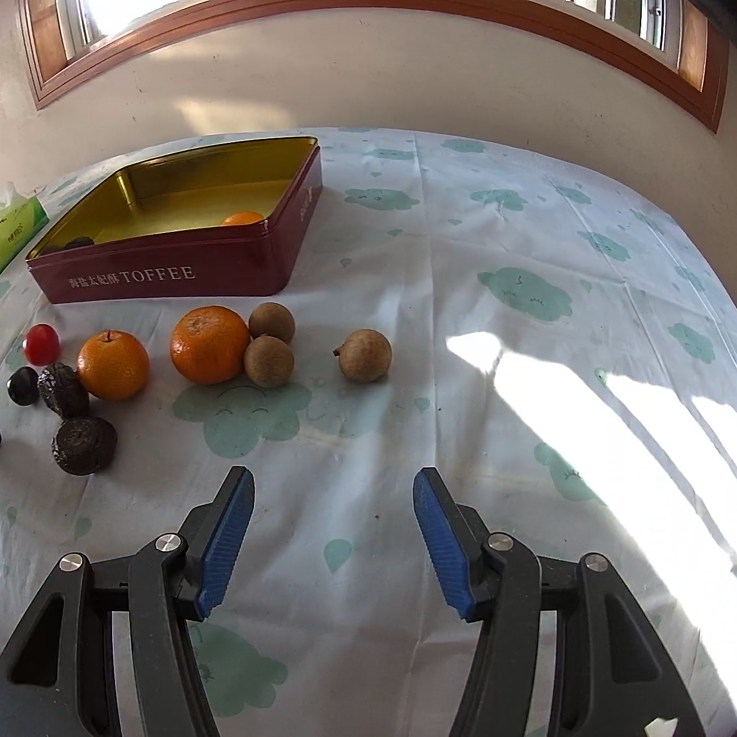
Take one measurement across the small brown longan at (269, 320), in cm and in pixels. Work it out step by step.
Real size ≈ 2.3 cm
Edges: (249, 317), (294, 325)
Apparent size = √((294 - 249)² + (325 - 317)²) = 46 px
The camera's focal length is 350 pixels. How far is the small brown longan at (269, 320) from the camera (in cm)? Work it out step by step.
Depth = focal length × real size / apparent size = 350 × 2.3 / 46 = 17.5 cm
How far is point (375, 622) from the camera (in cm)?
10.9
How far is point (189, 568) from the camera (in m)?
0.07
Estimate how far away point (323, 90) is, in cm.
44.8
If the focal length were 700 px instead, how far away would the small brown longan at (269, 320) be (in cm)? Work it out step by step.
Depth = focal length × real size / apparent size = 700 × 2.3 / 46 = 35.0 cm
